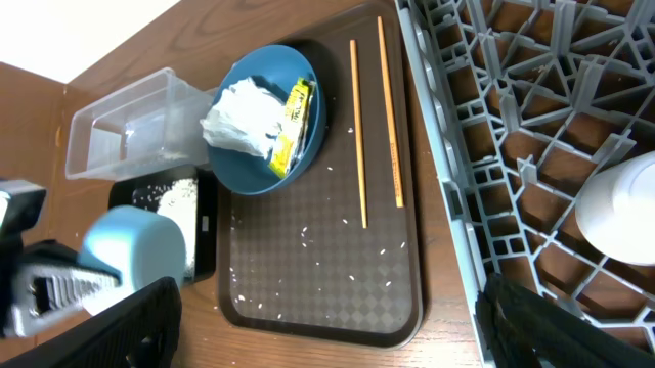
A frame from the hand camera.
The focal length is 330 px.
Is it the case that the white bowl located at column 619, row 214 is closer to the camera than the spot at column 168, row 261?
Yes.
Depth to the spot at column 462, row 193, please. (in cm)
26.8 centimetres.
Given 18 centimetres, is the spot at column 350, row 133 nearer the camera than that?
No.
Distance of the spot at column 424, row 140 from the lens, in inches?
14.1 inches.
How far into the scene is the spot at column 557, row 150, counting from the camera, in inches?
11.4 inches.
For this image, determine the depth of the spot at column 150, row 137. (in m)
0.655 metres.
